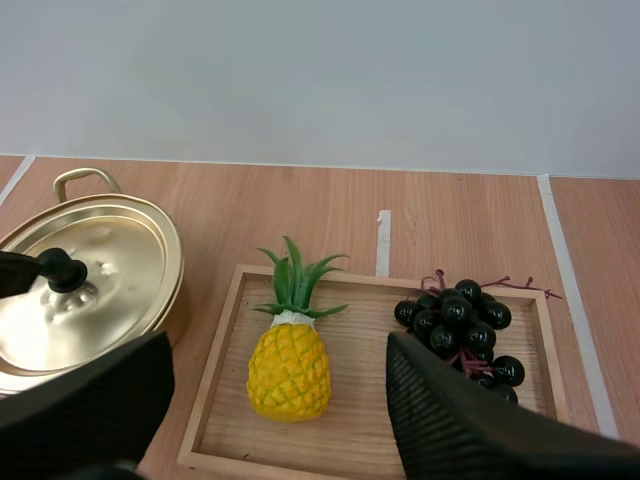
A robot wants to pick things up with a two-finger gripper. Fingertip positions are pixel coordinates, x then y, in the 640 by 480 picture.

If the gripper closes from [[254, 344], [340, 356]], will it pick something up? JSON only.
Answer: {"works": true}

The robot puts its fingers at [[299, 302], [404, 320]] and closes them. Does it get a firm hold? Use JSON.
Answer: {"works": false, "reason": "finger_hits_object"}

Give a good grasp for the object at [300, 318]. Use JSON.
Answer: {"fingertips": [[254, 330], [342, 342]]}

